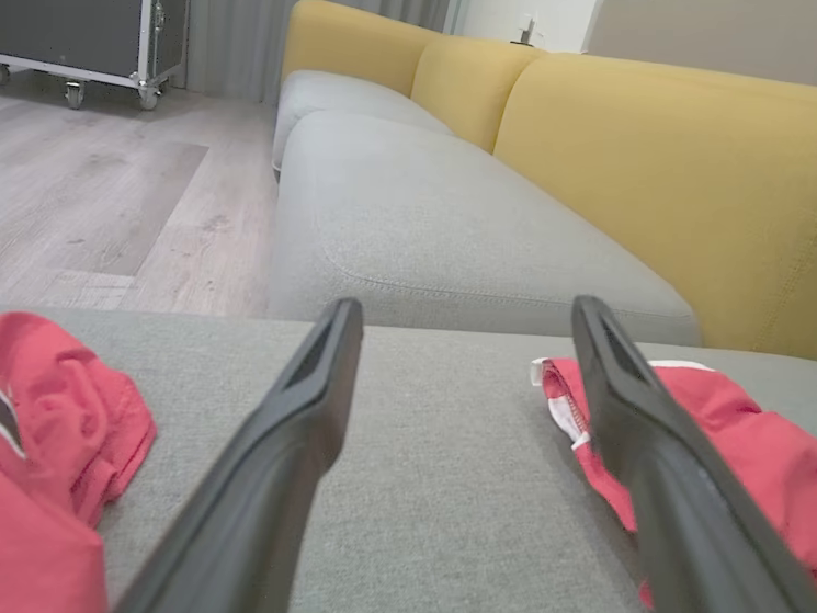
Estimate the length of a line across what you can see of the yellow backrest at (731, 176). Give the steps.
Real span ≈ 42.3 cm
Edge pixels: (702, 329), (750, 78)
Apparent span = sqrt((750 - 702)^2 + (329 - 78)^2) = 256 px
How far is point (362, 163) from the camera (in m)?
0.940
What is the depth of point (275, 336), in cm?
36.3
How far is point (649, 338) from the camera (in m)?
0.718
